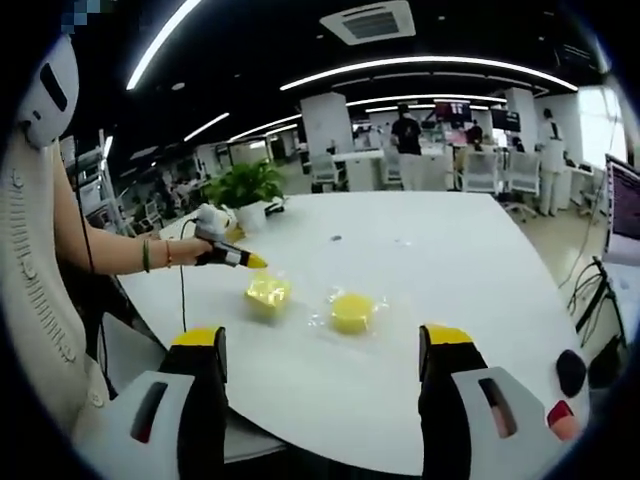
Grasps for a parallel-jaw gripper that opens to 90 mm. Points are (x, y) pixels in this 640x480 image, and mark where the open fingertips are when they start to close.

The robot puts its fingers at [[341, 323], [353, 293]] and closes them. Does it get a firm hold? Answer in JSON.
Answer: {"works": false, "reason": "finger_hits_object"}

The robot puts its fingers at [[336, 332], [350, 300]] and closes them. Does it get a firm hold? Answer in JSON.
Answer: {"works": true}

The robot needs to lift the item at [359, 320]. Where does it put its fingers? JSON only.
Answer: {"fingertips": [[330, 319], [376, 312]]}

